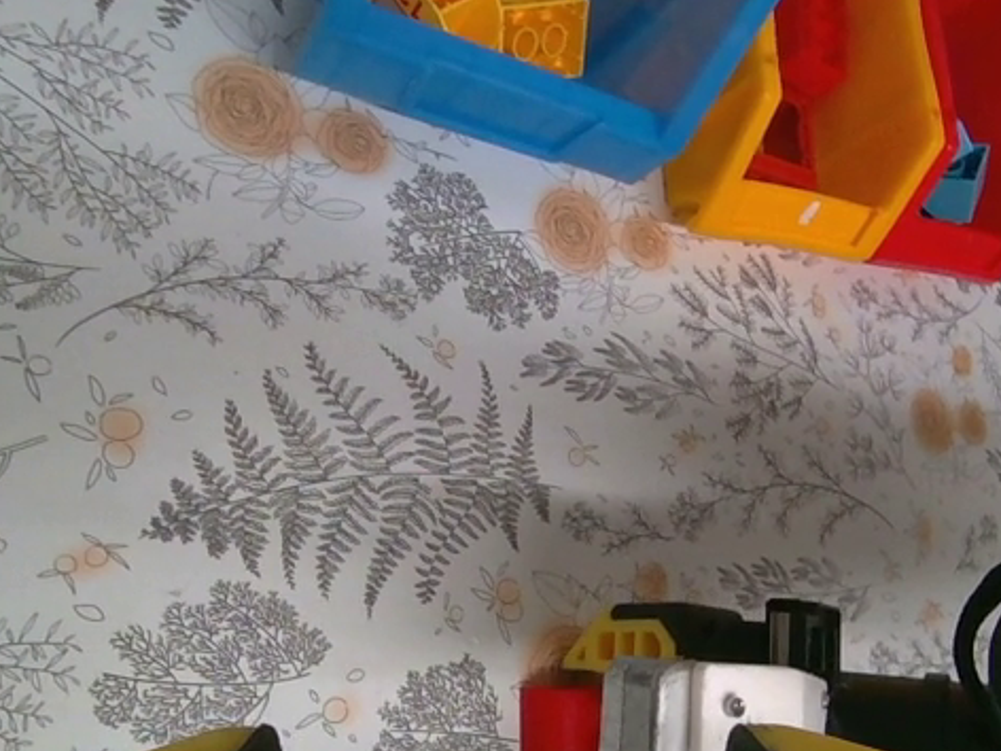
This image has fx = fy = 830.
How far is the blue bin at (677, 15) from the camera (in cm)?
30.8
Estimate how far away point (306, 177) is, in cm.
31.6
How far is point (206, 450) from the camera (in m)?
0.28
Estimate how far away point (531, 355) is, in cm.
35.4
